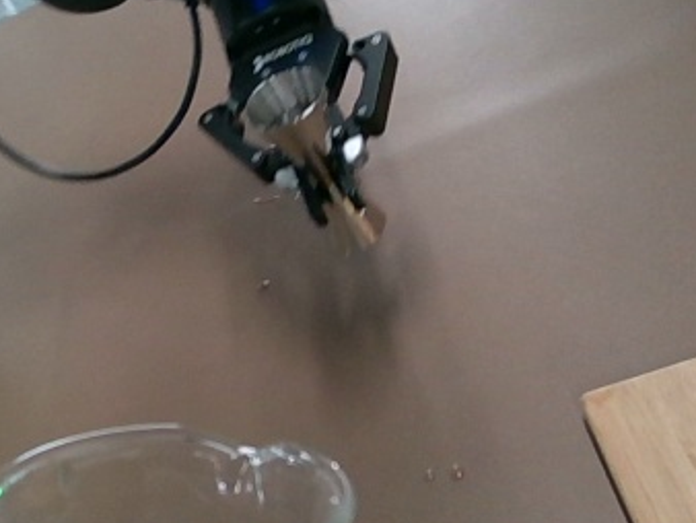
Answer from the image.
Give me the depth of the spot at (587, 118). In mm, please.

621

Give me the depth of the spot at (622, 414). In mm, please.

433

Give me the depth of the spot at (235, 163). In mm, please.

752

Give me the depth of the spot at (344, 419). In mm, please.

516

Give me the depth of the spot at (402, 482). In mm, please.

472

Give me the depth of the spot at (594, 505). In mm, please.

426

Kindly provide the distance between the spot at (344, 419) and the spot at (402, 482). In mm, please.

62

